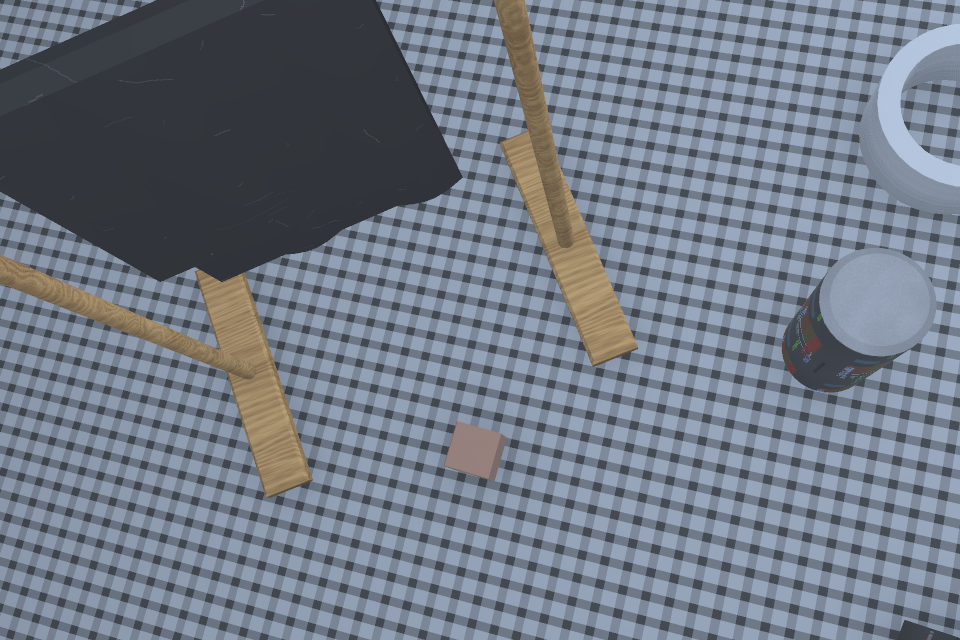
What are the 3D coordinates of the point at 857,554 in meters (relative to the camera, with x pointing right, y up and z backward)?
(0.218, -0.135, -0.565)

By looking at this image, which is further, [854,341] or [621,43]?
[621,43]

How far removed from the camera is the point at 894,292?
461mm

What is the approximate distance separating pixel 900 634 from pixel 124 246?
459 millimetres

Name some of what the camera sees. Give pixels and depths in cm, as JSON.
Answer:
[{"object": "cube", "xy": [475, 451], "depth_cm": 58.3}]

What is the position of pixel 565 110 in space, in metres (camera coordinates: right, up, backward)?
(0.057, 0.139, -0.650)

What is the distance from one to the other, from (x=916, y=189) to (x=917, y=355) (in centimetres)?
9.8

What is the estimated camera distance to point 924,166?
21.95 inches

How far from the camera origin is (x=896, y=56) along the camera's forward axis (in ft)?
1.881

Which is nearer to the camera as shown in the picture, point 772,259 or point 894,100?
point 894,100

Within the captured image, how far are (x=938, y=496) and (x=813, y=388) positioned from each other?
9.2 centimetres

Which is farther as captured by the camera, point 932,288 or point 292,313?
point 292,313

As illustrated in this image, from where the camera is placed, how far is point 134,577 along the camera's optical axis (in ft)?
2.060

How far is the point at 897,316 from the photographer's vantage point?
45.9 centimetres

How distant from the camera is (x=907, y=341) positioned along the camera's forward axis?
1.498 feet

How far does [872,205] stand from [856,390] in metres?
0.116

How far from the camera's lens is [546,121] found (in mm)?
432

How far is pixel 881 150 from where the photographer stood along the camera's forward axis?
0.578 meters
